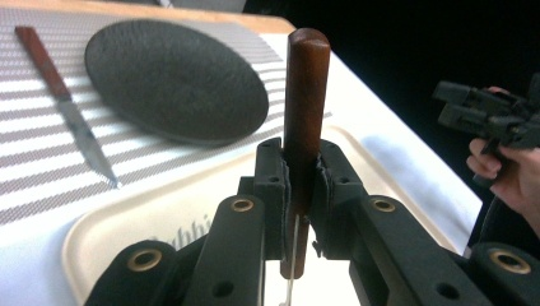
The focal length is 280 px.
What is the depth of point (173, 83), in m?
0.328
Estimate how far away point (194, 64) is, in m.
0.365
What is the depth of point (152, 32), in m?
0.352
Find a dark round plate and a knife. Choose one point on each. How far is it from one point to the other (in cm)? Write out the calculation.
Dark round plate: pixel (171, 78), depth ≈ 33.0 cm
Knife: pixel (87, 143), depth ≈ 24.1 cm
Difference in the image plane ≈ 9.1 cm
Depth difference = 33.0 − 24.1 = 8.9 cm
Total distance = √(difference in the image plane² + depth difference²) = √(9.1² + 8.9²) = 12.7 cm
